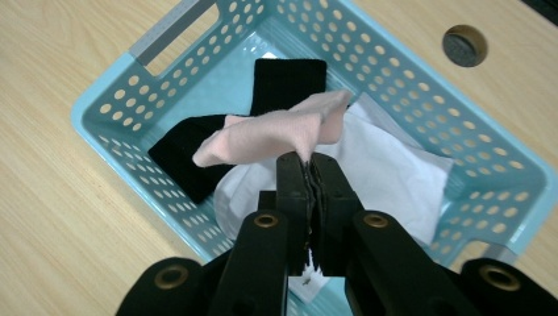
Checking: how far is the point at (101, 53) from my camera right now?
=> The point at (101, 53) sits about 29.8 centimeters away.
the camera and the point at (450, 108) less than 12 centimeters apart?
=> no
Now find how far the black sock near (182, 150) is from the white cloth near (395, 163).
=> Just about 19.7 centimeters.
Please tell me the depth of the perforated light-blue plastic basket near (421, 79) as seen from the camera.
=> 21.9 centimeters.
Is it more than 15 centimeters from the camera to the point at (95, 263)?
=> yes
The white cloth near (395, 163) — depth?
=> Estimated at 25.6 centimeters.
